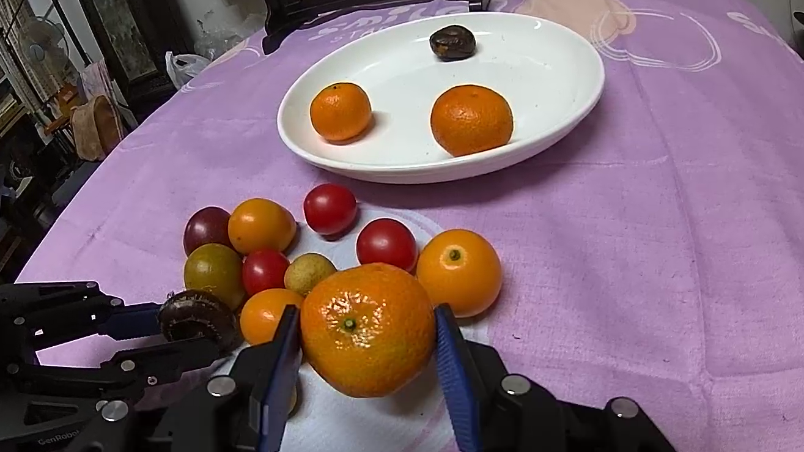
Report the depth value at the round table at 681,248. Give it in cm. 14.0
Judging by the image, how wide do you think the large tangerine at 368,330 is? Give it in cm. 3.9
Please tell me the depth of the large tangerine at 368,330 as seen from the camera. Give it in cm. 10.1
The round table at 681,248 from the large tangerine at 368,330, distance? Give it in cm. 16.1
